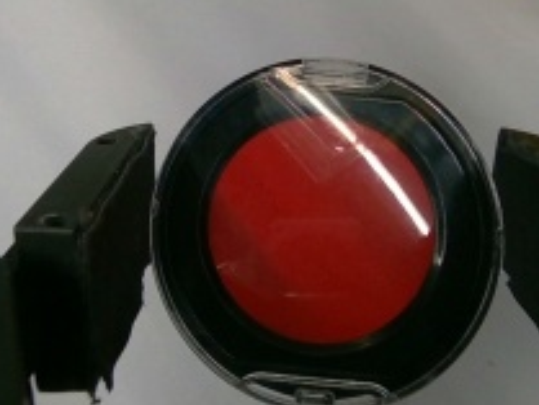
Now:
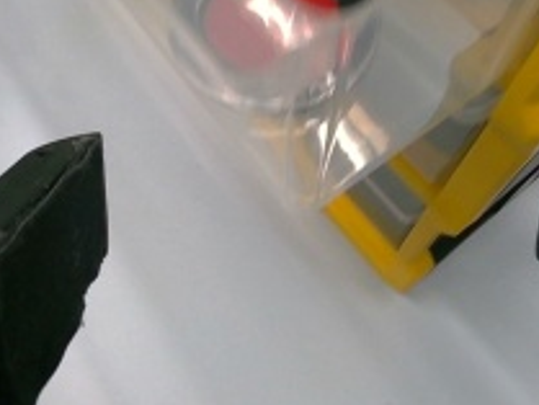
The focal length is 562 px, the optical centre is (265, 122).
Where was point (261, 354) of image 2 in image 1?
hidden
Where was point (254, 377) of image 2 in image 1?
hidden
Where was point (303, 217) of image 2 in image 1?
out of view
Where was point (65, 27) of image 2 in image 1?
out of view
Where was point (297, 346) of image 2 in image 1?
hidden
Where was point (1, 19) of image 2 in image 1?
out of view
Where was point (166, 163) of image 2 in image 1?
out of view
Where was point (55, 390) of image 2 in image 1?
out of view
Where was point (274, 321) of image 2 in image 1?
hidden
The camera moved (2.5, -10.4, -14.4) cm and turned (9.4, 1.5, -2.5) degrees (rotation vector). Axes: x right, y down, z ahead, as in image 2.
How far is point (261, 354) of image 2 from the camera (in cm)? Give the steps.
In image 1: hidden, so can't triangulate
Estimated depth ≈ 32.5 cm
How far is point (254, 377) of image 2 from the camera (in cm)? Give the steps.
In image 1: hidden, so can't triangulate
Estimated depth ≈ 31.9 cm
